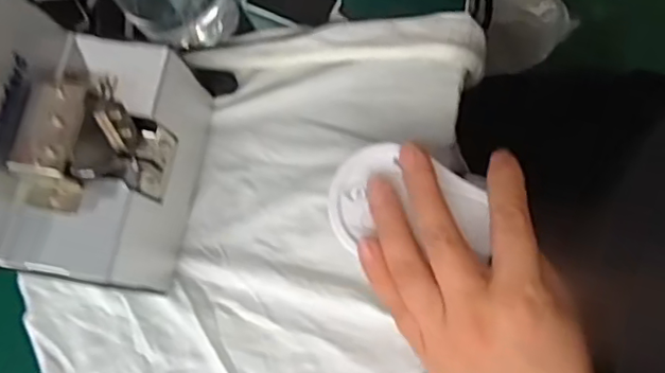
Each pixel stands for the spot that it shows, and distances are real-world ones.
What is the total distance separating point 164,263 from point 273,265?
0.065 meters

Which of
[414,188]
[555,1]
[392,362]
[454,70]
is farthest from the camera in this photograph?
[555,1]

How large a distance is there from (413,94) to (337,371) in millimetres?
171

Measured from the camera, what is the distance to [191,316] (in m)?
0.375

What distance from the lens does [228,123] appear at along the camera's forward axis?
40.1cm

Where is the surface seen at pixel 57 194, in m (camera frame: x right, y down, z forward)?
(-0.132, 0.004, 0.317)

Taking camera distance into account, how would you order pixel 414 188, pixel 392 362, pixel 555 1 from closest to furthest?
pixel 414 188 → pixel 392 362 → pixel 555 1

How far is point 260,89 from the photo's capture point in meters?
0.400

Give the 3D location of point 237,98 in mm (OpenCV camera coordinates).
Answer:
(-60, -56, 401)

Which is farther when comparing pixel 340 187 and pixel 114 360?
pixel 114 360

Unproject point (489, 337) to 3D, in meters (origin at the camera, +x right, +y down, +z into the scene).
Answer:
(0.073, 0.070, 0.288)

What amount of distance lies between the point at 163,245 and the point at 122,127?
3.63 inches

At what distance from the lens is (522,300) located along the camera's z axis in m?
0.284

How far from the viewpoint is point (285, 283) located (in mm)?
372

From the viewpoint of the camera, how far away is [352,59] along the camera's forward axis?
1.285ft

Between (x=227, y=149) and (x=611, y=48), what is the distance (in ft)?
2.927

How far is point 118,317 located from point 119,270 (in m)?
0.028

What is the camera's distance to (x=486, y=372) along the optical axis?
0.964 ft

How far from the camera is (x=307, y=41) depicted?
0.394 meters

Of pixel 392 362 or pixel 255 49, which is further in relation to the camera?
pixel 255 49

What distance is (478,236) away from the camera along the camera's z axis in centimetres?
31.7

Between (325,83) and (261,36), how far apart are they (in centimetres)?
5.1

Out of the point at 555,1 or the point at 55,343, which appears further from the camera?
the point at 555,1
